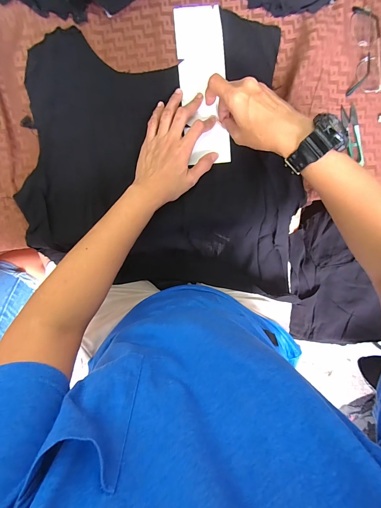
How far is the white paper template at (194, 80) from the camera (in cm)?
39.4
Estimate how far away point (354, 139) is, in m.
0.405
